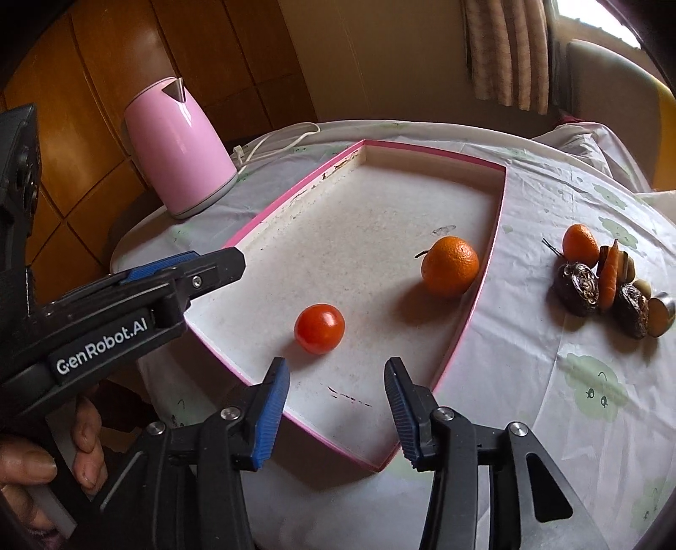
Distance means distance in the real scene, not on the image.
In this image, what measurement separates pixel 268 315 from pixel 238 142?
712mm

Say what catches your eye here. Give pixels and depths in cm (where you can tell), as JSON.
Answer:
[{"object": "pink-rimmed white tray", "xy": [477, 300]}, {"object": "red tomato", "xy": [318, 328], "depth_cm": 13.8}, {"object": "carrot", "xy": [610, 275]}]

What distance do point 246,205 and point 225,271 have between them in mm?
231

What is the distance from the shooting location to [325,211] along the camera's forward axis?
0.829ft

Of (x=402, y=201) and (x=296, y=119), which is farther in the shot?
(x=296, y=119)

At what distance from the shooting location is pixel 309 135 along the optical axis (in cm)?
41.8

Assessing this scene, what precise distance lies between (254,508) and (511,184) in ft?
1.250

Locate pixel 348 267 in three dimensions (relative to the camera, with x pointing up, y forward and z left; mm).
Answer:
(22, 199, -10)

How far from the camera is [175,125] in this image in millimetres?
269

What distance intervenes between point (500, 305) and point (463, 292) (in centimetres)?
3.6

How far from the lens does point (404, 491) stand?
0.100 metres

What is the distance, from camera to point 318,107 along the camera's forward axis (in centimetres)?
137.1

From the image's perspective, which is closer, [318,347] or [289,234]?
[318,347]

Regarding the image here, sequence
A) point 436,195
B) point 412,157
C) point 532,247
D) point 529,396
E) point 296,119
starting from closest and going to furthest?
point 529,396 < point 532,247 < point 436,195 < point 412,157 < point 296,119

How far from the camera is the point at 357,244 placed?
213 millimetres

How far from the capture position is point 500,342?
139 mm

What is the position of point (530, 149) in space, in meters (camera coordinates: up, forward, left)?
(0.225, 0.269, -0.301)

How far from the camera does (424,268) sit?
0.157 metres
